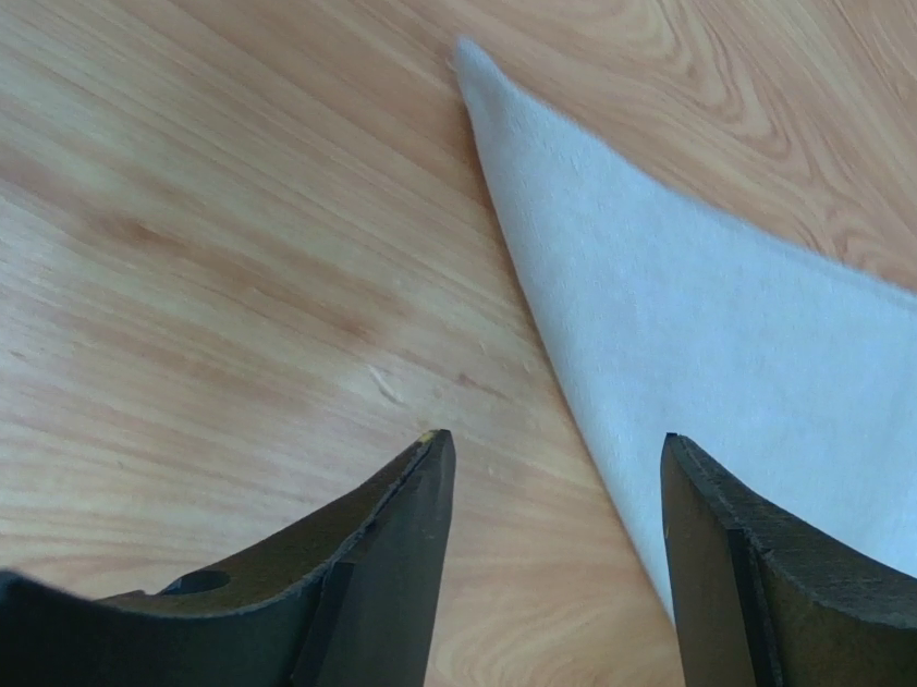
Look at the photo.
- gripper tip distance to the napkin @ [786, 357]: 6.9 inches.
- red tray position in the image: Red tray not visible.
